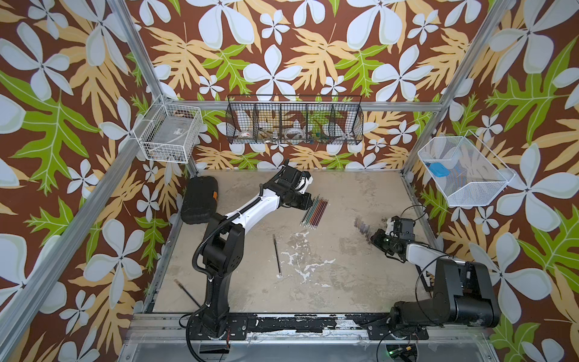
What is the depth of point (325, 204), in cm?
108.2
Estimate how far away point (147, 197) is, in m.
0.860
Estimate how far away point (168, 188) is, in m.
1.001
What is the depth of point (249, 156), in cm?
120.4
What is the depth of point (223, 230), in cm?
57.0
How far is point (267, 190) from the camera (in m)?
0.670
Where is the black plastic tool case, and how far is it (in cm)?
(200, 201), 101.9 cm
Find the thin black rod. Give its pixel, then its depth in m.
(181, 287), 0.841 m
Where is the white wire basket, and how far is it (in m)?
(164, 141), 0.830 m
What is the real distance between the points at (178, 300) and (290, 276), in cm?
42.6
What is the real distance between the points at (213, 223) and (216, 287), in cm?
18.1
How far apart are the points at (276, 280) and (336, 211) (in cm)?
42.5
